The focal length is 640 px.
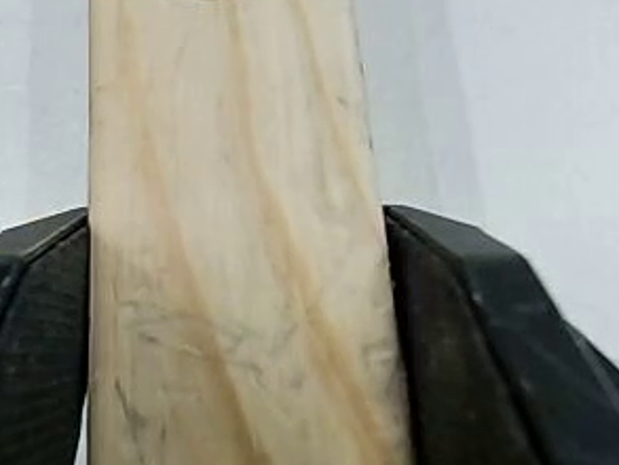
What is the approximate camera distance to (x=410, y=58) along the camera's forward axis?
0.114 metres

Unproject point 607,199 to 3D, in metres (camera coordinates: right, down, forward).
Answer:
(0.047, -0.005, 0.106)

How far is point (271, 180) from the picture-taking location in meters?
0.085

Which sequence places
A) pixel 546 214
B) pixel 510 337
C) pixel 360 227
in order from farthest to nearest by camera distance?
pixel 546 214 > pixel 360 227 > pixel 510 337

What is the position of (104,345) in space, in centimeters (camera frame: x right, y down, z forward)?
(-2.6, 1.5, 8.2)

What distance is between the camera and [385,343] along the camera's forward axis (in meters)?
0.081

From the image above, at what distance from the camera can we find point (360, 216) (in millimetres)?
84

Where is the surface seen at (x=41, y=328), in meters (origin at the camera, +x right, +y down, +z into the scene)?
(-0.030, 0.011, 0.069)

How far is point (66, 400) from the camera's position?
0.078 meters

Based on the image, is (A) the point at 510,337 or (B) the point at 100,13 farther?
(B) the point at 100,13

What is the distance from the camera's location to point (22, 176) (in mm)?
118

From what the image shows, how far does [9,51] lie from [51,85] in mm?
12

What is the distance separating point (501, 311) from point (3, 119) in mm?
101

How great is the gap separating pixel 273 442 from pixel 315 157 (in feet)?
0.119

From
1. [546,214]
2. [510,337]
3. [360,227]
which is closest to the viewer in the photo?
[510,337]

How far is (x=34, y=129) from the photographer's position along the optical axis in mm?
120

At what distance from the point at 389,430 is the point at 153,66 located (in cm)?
5.7

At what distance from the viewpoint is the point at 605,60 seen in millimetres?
111

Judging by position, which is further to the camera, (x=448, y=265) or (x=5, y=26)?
(x=5, y=26)

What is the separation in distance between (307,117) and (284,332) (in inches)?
1.15

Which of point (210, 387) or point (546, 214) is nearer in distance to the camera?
point (210, 387)

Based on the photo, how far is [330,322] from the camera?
0.081 m

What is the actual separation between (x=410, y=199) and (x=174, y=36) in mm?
47
